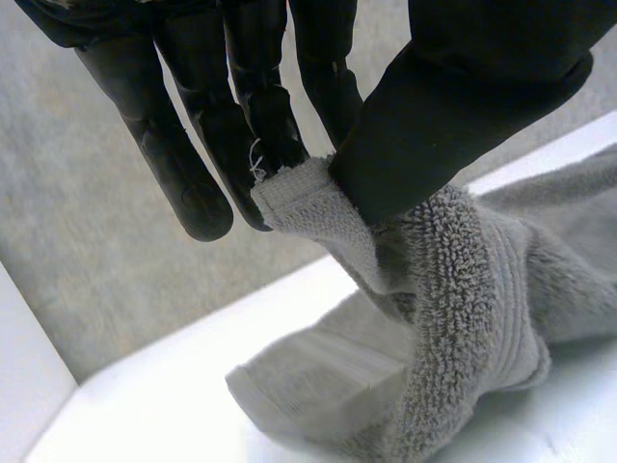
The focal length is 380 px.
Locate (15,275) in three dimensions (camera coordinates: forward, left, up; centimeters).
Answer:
(57.5, 45.0, -6.2)

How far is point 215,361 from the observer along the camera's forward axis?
453mm

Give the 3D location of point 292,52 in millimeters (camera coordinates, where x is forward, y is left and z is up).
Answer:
(641, 29, 310)

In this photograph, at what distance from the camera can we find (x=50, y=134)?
22.44 inches

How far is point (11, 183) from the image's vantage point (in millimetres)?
564

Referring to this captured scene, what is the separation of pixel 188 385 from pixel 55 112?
0.458 metres

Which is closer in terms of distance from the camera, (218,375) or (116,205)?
(218,375)

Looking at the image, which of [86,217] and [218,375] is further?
[86,217]

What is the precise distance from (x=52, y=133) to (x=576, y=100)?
3.223 ft

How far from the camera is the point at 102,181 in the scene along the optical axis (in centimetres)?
59.2

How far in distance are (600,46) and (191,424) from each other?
39.89 inches

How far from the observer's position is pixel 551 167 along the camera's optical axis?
62.3 cm

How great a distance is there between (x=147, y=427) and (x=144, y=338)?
28.2 cm

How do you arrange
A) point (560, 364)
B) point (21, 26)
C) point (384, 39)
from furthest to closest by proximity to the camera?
point (384, 39)
point (21, 26)
point (560, 364)

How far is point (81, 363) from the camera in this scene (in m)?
0.605

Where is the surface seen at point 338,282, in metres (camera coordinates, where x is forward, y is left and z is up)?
(0.524, -0.041, -0.066)

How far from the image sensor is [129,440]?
1.182ft

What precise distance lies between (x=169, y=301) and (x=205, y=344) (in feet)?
0.498

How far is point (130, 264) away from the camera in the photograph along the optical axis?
2.009 ft

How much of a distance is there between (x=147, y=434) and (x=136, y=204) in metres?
0.368

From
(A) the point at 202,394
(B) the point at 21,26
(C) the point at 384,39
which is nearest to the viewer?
(A) the point at 202,394

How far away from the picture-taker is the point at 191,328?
24.34 inches

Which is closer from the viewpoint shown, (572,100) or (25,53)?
(25,53)
